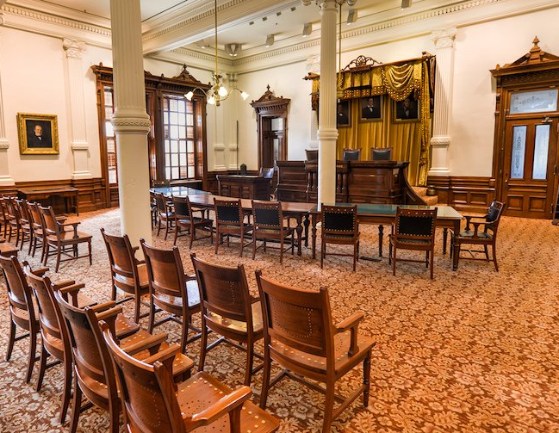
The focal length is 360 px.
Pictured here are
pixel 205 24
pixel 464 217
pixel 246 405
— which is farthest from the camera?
pixel 205 24

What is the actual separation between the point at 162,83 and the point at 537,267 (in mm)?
10691

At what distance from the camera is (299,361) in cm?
192

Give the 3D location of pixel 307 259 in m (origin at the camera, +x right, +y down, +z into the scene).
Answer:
(0.44, 0.61, 5.17)

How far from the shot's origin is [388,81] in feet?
29.4

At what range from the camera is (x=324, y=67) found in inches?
229

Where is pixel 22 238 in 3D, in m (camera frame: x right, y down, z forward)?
(-3.96, 0.32, 6.02)

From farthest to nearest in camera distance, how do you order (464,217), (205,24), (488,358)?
(205,24)
(464,217)
(488,358)

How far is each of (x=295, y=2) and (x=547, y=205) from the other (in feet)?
22.1

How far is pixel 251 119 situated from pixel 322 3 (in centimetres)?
748

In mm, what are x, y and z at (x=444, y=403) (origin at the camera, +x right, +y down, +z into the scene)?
(998, 1120, 2114)

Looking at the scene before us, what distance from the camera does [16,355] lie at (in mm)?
2987

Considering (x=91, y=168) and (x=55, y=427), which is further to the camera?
(x=91, y=168)

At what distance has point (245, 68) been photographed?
1283 centimetres

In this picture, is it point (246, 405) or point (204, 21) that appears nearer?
point (246, 405)

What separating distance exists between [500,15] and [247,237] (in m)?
7.35

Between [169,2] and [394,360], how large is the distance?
29.9 ft

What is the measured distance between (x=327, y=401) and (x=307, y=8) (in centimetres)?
908

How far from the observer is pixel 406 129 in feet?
30.0

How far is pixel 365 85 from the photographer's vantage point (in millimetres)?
9444

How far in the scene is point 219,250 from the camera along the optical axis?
19.2 feet

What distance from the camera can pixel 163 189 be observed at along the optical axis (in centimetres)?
870

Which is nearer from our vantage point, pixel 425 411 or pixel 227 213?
pixel 425 411
